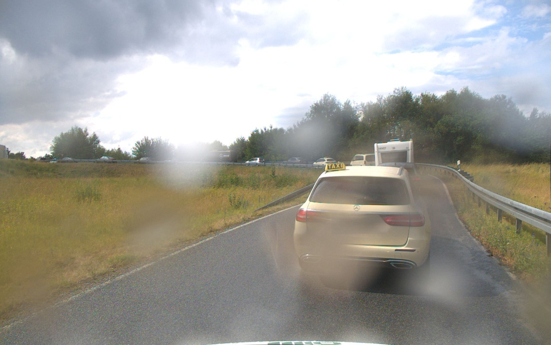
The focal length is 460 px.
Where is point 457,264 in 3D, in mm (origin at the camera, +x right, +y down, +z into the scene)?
(2688, 1373, 7031)

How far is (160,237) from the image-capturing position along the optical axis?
10299 millimetres

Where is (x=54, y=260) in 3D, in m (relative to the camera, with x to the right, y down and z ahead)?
(-3.89, 1.48, 7.99)

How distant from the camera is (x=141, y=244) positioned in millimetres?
9153

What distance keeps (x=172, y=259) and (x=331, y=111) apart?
7127 cm

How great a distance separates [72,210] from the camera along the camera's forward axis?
47.6 ft

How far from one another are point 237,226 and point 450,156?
6035 centimetres

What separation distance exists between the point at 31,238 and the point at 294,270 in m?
6.93

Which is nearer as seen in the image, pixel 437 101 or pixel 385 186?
pixel 385 186

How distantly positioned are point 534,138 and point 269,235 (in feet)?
209

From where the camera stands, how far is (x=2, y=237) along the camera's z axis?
9448mm

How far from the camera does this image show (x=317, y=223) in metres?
5.79

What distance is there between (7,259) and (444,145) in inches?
2541

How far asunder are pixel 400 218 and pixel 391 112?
227 feet

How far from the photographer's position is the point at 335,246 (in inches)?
223

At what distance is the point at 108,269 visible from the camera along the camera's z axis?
6.78m

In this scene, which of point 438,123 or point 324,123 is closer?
point 438,123

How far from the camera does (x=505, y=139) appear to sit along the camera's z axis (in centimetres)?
6252

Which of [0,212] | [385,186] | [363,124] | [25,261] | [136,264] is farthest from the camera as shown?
[363,124]

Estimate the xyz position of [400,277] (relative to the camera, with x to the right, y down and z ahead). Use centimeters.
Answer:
(140, 119, 540)

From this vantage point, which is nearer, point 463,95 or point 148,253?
point 148,253

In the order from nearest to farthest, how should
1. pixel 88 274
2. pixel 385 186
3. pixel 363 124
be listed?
pixel 385 186 < pixel 88 274 < pixel 363 124

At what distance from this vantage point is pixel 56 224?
1359 cm
